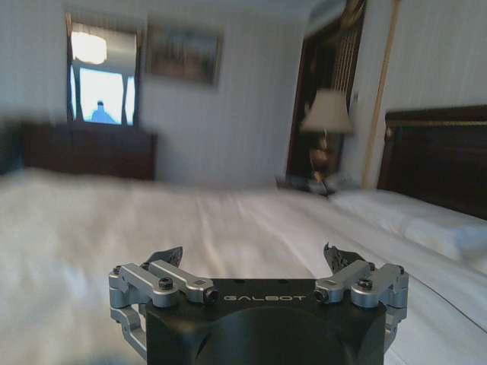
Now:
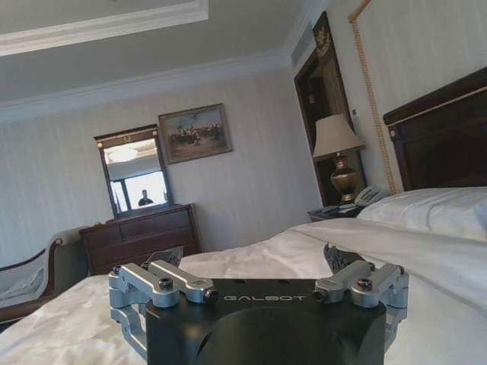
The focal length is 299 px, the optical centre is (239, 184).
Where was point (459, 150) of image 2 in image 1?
[446, 170]
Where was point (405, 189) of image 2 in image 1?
[378, 187]
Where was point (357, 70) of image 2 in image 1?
[377, 54]
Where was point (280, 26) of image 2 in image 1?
out of view
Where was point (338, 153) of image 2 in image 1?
[325, 131]
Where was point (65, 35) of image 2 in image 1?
out of view
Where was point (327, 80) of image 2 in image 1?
[341, 52]
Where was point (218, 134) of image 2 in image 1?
[208, 65]
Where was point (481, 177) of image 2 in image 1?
[454, 201]
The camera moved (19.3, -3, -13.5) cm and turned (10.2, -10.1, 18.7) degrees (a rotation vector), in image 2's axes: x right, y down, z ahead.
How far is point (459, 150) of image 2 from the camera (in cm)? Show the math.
Same point in image 1: (446, 170)
Lens distortion: small
With the camera's turn undone = (446, 170) rotated by (-10.2, 10.1, -18.7) degrees = (522, 140)
Shift in x = 522 - 459 = 63 px
Pixels from centre = 522 - 239 = 283 px
Depth = (focal length · move right - pixels from centre · move ahead) / shift = (299 · 19.3 - 283 · (-13.5)) / 63 = (5770.7 - (-3820.5)) / 63 = 9591.2 / 63 = 152.2 cm
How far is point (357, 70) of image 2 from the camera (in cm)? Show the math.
Same point in image 1: (377, 54)
Lens distortion: small
With the camera's turn undone = (377, 54) rotated by (-10.2, 10.1, -18.7) degrees = (390, 59)
Shift in x = 390 - 357 = 33 px
Pixels from centre = 390 - 239 = 151 px
Depth = (focal length · move right - pixels from centre · move ahead) / shift = (299 · 19.3 - 151 · (-13.5)) / 33 = (5770.7 - (-2038.5)) / 33 = 7809.2 / 33 = 236.6 cm
